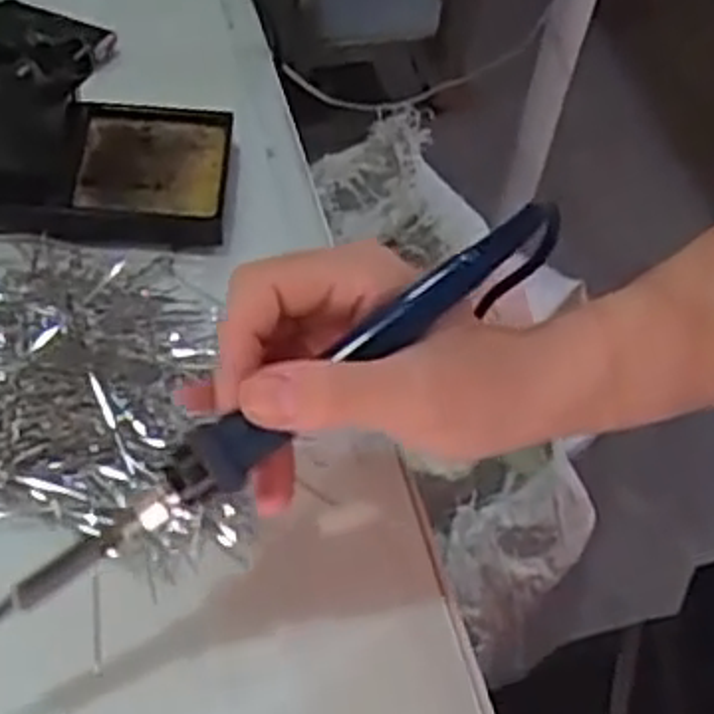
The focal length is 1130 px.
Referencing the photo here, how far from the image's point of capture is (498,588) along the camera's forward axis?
0.87 m

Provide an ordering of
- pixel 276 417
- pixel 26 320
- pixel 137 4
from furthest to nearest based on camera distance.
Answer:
pixel 137 4 → pixel 26 320 → pixel 276 417

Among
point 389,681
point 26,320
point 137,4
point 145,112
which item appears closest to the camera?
point 389,681

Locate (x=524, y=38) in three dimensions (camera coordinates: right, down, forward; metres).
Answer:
(0.190, -0.360, 1.246)

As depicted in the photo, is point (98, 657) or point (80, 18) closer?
point (98, 657)

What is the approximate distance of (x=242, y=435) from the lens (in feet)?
1.15

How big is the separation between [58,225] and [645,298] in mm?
247

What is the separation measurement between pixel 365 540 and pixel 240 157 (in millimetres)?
211

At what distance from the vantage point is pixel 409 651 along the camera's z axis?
0.39m

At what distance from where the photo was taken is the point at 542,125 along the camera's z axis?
3.972ft

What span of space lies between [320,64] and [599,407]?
1.50 m

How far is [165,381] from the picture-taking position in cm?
44.3

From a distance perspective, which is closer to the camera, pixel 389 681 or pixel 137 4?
pixel 389 681

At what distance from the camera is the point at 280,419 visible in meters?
0.34

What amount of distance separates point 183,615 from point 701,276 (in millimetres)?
233

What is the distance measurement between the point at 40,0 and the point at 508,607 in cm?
55.6

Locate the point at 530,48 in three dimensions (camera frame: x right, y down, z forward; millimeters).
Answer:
(199, -352, 1260)

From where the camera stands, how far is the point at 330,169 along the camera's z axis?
102.1 centimetres

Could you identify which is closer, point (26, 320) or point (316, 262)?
point (316, 262)

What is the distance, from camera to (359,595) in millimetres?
405

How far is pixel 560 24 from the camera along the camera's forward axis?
3.651ft

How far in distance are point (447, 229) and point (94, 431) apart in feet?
2.13

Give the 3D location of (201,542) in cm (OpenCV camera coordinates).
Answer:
(-5.4, 6.4, 40.0)
